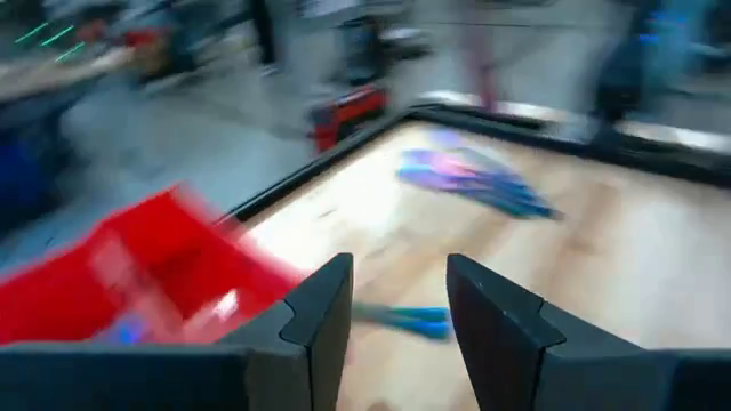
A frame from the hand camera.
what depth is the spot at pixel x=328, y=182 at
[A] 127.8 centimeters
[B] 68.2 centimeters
[B]
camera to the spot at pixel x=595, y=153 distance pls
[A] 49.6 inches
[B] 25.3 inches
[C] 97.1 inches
[B]
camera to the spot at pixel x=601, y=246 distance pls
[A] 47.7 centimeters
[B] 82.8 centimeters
[A]
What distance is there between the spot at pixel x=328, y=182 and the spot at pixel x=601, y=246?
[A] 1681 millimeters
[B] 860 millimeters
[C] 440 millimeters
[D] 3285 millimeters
[C]
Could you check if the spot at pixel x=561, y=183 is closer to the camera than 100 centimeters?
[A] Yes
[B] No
[A]
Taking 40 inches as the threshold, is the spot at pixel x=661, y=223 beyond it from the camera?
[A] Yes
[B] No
[B]
